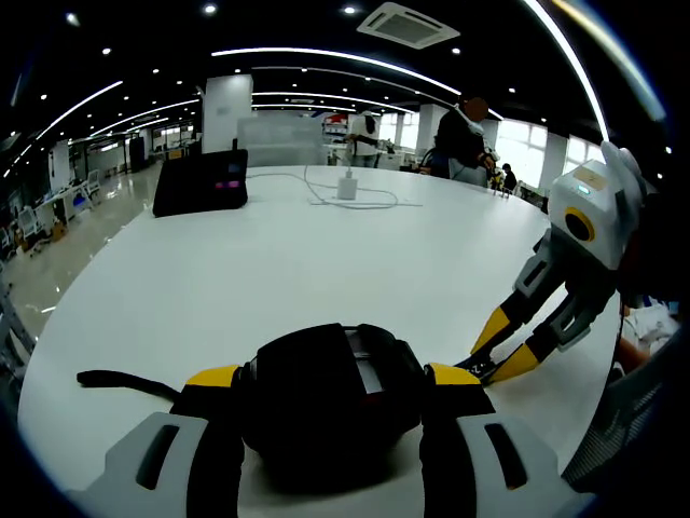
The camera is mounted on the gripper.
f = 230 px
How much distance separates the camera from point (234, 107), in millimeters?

3483 mm

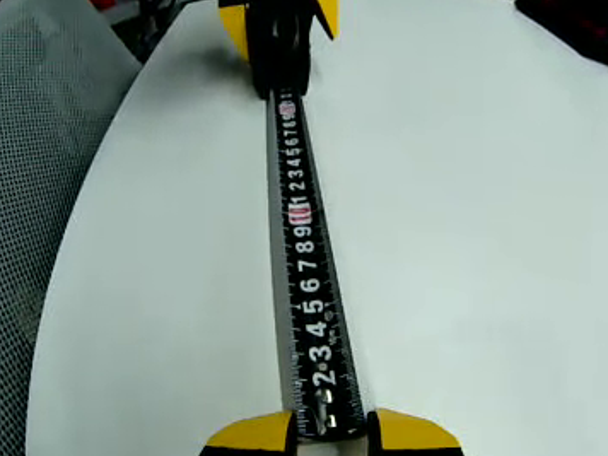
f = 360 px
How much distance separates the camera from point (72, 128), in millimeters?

254 mm

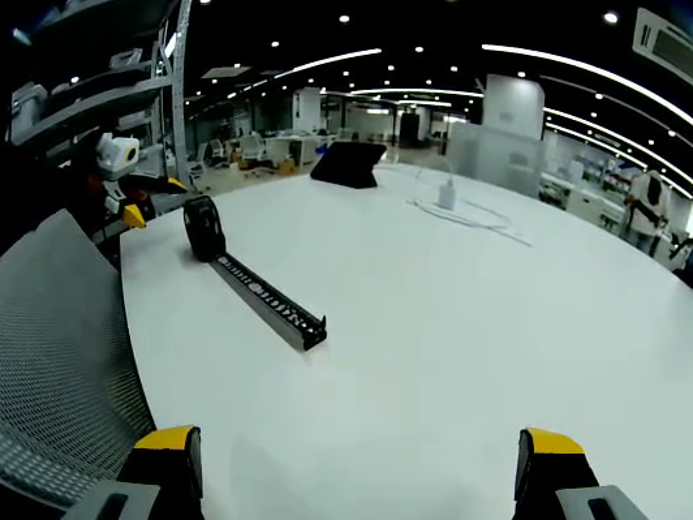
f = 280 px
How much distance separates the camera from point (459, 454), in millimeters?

126 mm

